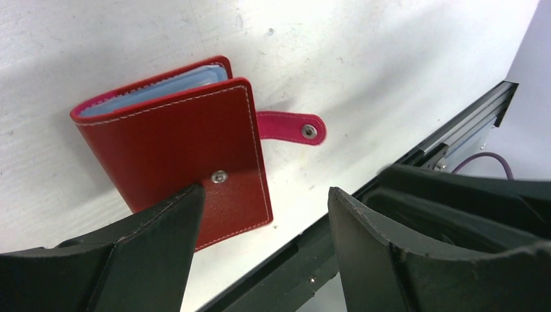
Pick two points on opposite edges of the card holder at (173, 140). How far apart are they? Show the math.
Real size ≈ 9.2 cm
Opposite edges: (111, 91), (267, 191)
Size in pixels = √((267 − 111)² + (191 − 91)²) = 185 px
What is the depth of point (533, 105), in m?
0.488
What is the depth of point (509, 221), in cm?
13.5
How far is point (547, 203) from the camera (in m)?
0.125
